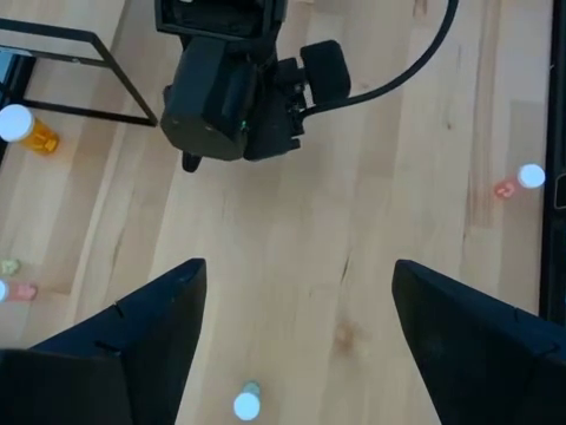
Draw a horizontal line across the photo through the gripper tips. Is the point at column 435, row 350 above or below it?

Below.

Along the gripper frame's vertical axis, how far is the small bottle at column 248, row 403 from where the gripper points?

Down: 25.2 cm.

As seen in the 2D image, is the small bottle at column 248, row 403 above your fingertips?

No.

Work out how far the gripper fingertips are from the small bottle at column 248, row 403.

About 32.2 cm.

